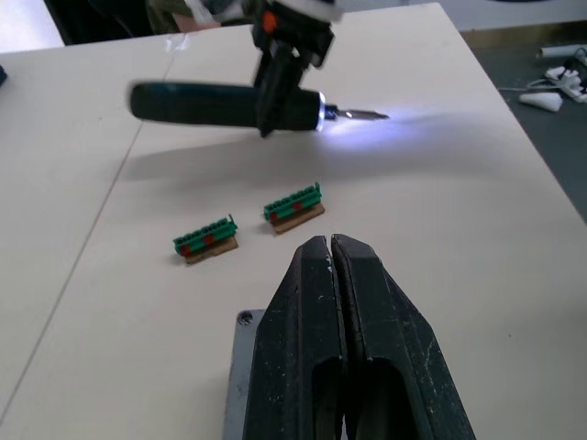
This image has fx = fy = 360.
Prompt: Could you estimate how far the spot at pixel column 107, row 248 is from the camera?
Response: 10.8 in

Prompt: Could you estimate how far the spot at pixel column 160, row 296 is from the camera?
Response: 9.3 in

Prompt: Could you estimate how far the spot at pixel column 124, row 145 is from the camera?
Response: 14.6 in

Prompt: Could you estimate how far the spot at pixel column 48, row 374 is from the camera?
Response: 8.3 in

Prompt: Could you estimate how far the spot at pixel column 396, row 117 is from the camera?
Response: 12.7 in

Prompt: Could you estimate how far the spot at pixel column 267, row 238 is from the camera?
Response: 10.2 in

